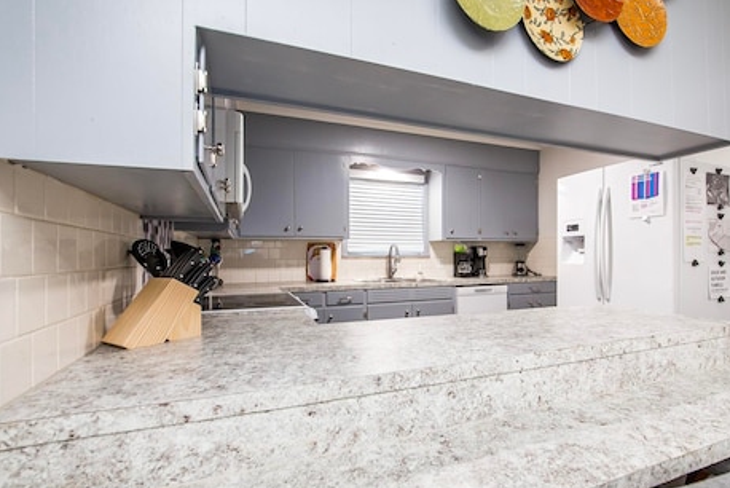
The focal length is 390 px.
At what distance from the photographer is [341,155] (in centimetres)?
371

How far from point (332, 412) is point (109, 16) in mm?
785

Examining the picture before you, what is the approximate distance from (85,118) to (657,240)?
2.93 meters

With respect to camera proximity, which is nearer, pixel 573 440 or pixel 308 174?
pixel 573 440

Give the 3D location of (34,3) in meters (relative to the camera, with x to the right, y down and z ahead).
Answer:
(-0.51, -0.37, 0.69)

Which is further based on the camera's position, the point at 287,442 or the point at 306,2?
the point at 306,2

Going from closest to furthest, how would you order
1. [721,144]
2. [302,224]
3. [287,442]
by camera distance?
1. [287,442]
2. [721,144]
3. [302,224]

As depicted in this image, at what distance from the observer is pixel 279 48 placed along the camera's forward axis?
86cm

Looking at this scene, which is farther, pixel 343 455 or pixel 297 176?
pixel 297 176

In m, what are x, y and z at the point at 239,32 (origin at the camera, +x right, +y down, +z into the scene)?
(-0.23, -0.41, 0.80)

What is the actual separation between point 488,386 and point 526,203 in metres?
3.87

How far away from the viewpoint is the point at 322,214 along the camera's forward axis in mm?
3633

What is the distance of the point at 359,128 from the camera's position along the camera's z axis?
374cm

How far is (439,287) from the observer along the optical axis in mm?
3490

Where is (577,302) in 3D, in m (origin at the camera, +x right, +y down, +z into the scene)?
(1.76, 0.48, 2.99)

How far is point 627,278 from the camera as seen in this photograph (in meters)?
2.57

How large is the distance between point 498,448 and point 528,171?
4.17 m

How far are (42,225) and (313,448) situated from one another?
0.69 metres

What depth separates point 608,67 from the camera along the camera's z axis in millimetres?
1163

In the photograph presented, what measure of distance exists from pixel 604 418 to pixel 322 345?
72 cm

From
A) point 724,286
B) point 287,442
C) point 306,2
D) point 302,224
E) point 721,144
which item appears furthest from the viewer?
point 302,224

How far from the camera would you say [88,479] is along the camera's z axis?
624 mm

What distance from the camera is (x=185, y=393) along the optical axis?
0.70 metres
